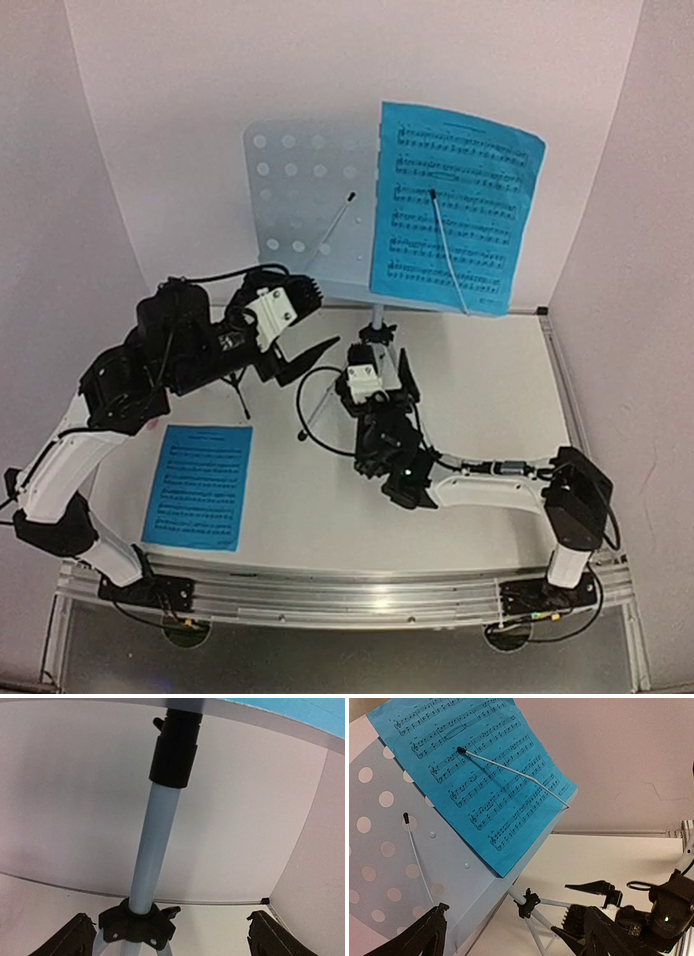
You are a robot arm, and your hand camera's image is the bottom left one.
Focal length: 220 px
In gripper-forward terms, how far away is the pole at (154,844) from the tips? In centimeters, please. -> Approximately 6.1 centimeters.
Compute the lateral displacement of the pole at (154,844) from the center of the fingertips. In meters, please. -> Close to 0.010 meters to the left.
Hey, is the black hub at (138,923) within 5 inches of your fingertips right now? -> yep
